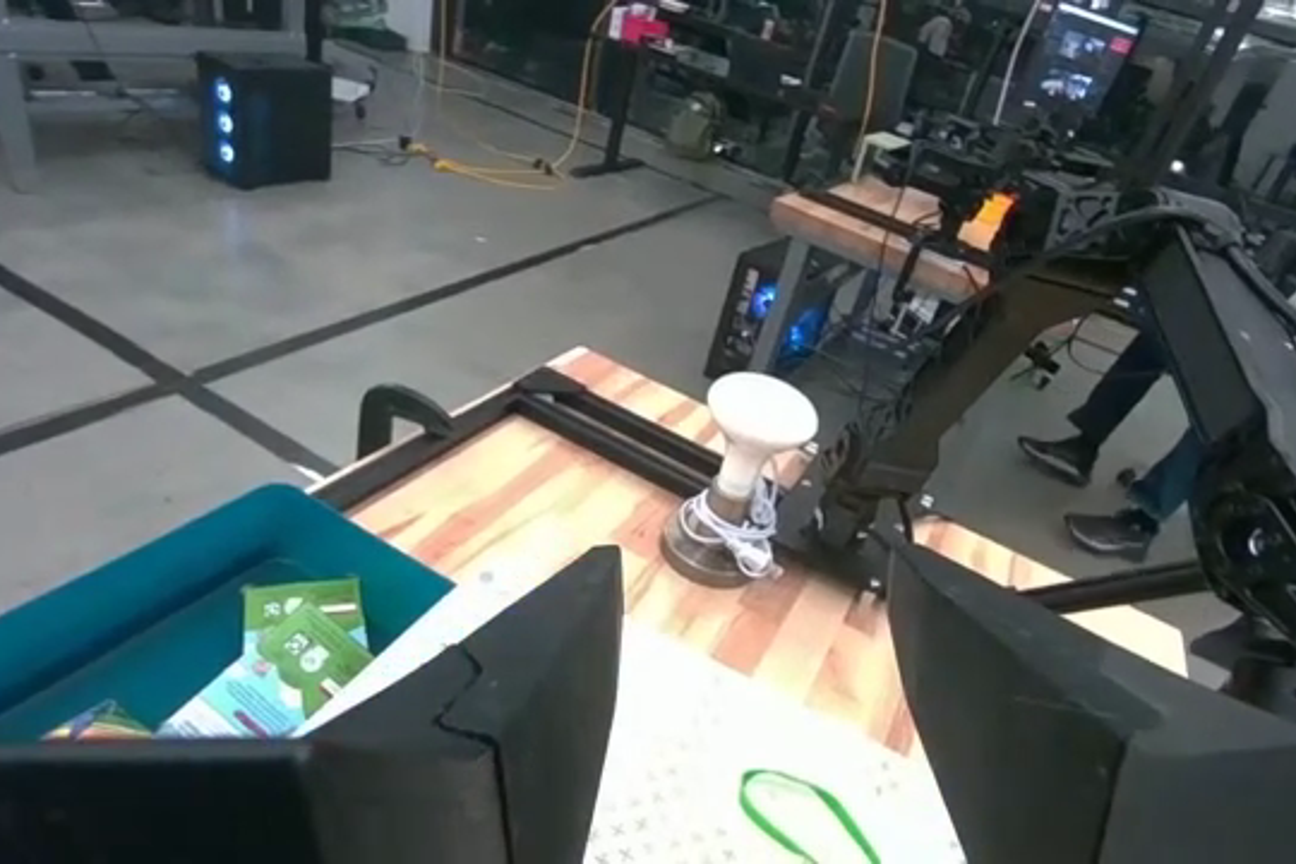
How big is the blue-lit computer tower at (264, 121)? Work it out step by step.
Real span ~ 54.3 cm
Edge pixels: (264, 56), (264, 186)
Apparent span = 186 - 56 = 130 px
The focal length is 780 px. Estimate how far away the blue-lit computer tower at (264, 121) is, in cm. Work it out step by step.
Distance from the camera = focal length * real span / apparent span = 780 * 54.3 / 130 = 325.8 cm
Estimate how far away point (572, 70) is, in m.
5.262
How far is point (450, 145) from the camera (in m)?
4.641
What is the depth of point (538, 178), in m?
4.559
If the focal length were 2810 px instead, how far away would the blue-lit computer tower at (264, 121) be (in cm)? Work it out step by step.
Distance from the camera = focal length * real span / apparent span = 2810 * 54.3 / 130 = 1173.7 cm
